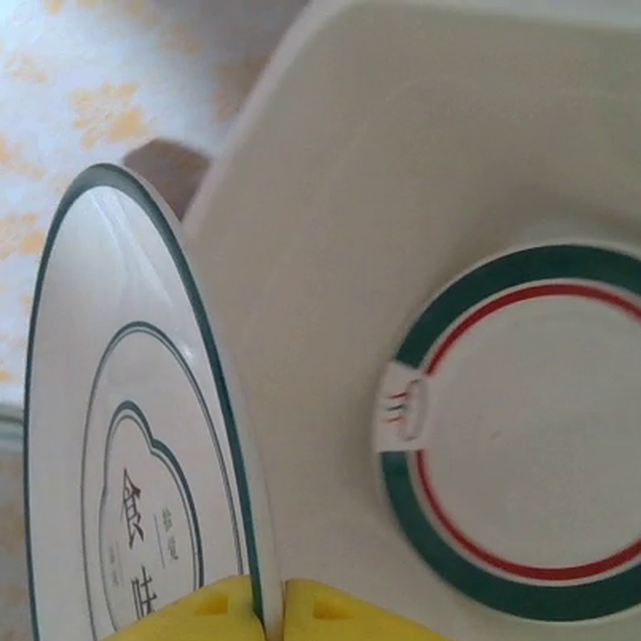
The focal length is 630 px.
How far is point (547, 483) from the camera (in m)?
0.287
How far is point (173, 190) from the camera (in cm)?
48.1
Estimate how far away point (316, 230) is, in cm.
29.4
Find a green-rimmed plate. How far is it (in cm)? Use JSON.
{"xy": [570, 429], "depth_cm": 28.4}
